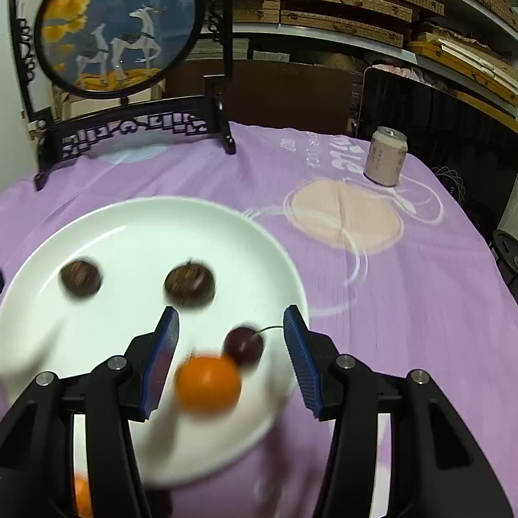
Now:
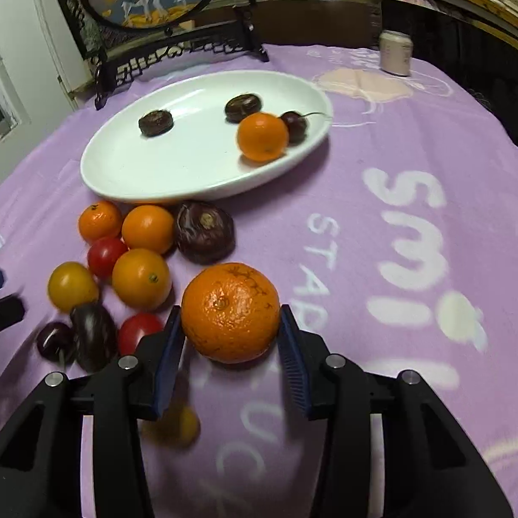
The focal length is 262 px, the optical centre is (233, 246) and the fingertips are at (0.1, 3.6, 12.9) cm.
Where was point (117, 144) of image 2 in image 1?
[36, 299]
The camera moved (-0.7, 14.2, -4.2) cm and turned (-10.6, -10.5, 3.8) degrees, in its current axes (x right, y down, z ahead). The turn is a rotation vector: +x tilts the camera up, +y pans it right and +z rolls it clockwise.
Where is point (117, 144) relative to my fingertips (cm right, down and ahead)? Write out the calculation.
Match in image 1: (36, 299)
Lens distortion: too large to triangulate
Depth: about 27.0 cm
Right of the camera: about -13.7 cm
Down from the camera: about -12.0 cm
From the fingertips = (right, down, depth) - fingertips = (-13.7, -12.0, 27.0) - (0.1, 3.6, 12.9) = (-13.8, -15.6, 14.1) cm
If I closed now, would that point be between the fingertips? no
